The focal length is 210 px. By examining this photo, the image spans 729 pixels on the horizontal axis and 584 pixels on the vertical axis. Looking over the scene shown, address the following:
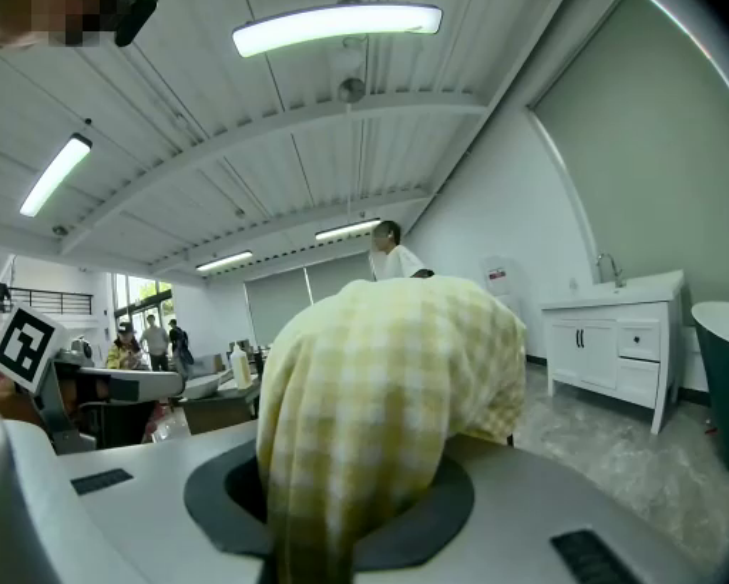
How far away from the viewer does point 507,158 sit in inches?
77.44

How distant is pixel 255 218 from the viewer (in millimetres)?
3115

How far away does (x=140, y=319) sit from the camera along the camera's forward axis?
4.43 metres

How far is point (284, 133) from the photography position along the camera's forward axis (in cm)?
155.2

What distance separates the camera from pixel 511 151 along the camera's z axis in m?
1.88

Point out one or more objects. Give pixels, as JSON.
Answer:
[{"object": "garment", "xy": [380, 403]}]

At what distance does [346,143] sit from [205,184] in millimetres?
1702

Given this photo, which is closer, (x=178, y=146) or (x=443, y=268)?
(x=178, y=146)

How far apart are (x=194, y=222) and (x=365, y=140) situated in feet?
8.71

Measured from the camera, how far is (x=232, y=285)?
493.7 centimetres

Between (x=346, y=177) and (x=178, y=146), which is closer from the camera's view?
(x=178, y=146)

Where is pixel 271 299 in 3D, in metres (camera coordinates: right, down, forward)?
(-2.322, 0.176, 5.047)

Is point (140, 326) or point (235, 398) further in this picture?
point (140, 326)

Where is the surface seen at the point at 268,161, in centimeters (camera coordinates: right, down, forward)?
(-103.4, -148.8, 208.8)

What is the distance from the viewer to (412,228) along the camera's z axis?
495.8 centimetres

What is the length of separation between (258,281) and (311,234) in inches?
76.32

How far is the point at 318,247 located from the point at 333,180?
2557mm

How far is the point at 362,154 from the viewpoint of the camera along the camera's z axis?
2448mm
